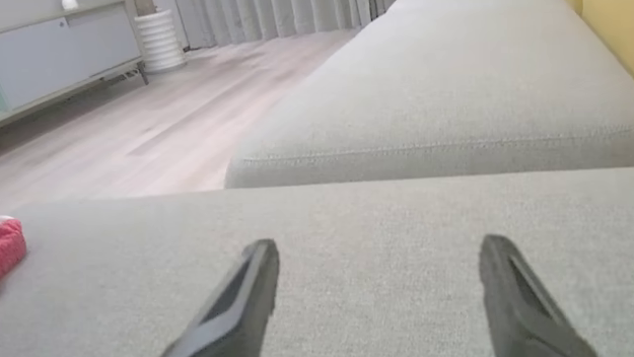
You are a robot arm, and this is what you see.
How distant is the surface at (625, 152) from the surface at (127, 282)? 493 mm
Give the 3D distance separating the surface at (59, 220) and the surface at (33, 184). 1575 mm
Where along the depth axis is the surface at (625, 152), counting from the camera? 505 mm
